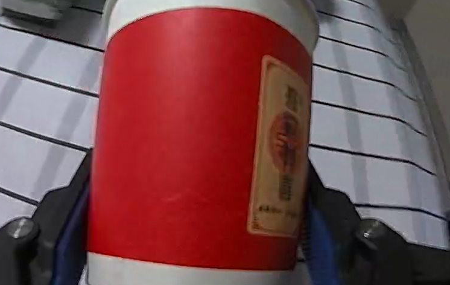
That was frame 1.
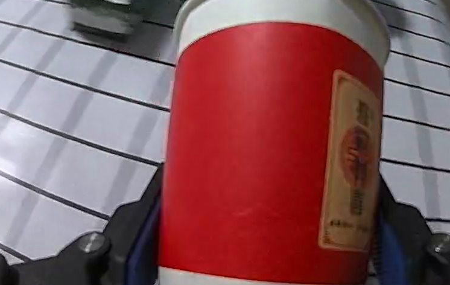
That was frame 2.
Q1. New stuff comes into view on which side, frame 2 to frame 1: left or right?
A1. right

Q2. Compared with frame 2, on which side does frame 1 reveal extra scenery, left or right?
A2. right

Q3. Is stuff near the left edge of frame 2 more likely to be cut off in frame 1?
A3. yes

